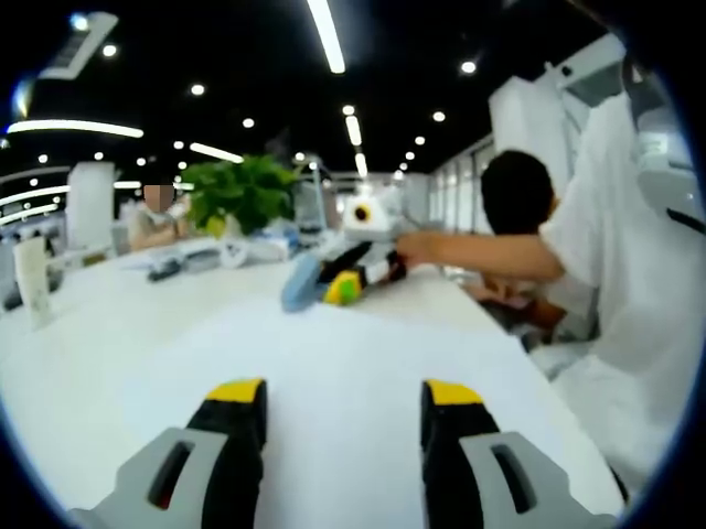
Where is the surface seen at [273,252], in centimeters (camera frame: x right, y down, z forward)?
(-17.2, -4.8, 49.8)

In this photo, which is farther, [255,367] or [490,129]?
[490,129]

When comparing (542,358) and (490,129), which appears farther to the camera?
(490,129)

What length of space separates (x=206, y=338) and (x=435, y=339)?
0.207 metres

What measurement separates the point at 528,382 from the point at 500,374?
25mm

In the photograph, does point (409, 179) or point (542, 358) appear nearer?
point (542, 358)

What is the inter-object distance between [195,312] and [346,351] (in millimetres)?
188

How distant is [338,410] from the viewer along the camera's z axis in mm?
117

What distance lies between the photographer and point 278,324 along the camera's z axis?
0.723 feet

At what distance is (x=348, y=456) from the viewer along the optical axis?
86 mm

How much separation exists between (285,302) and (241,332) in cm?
5.3

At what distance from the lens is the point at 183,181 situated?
41.0 cm

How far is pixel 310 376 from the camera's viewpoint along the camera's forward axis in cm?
14.7

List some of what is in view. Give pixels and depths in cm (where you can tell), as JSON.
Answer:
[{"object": "green plant", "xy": [237, 193], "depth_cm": 42.2}, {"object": "white bottle", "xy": [33, 280]}, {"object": "white table", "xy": [99, 341]}]

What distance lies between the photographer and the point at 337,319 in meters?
0.238

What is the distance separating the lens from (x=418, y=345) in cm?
18.7

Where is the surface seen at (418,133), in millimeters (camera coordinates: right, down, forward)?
(1411, -2953, 4156)

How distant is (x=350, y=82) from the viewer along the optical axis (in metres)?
2.501
